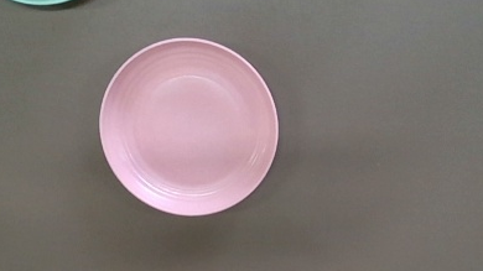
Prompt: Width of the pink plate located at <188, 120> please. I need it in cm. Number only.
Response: 19.8

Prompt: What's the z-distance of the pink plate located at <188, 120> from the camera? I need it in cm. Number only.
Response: 55.3

